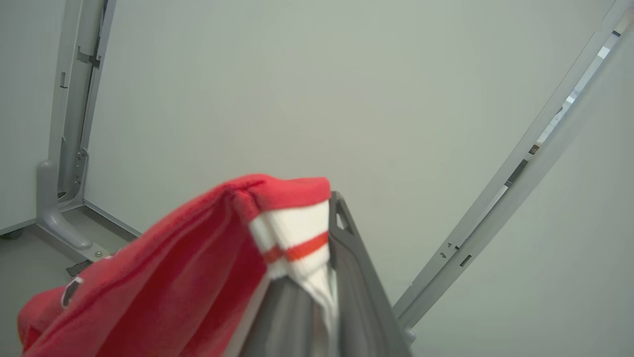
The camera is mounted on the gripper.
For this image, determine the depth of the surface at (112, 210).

About 70.3 centimeters

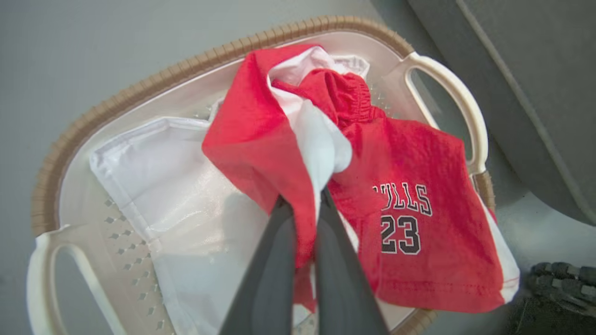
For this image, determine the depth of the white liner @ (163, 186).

About 20.0 centimeters

